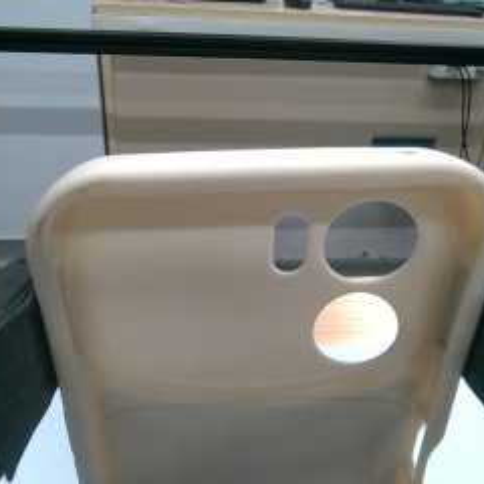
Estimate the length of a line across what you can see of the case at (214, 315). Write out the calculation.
True size ≈ 7.7 cm
Opposite edges: (45, 315), (476, 315)
Apparent size = 476 - 45 = 431 px
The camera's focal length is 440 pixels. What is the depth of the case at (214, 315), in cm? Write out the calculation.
Depth = focal length · true size / apparent size = 440 · 7.7 / 431 = 7.9 cm
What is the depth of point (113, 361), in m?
0.082
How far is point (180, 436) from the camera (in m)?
0.090
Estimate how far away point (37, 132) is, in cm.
120.6
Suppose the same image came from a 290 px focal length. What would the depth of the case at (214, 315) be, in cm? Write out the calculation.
Depth = focal length · true size / apparent size = 290 · 7.7 / 431 = 5.2 cm
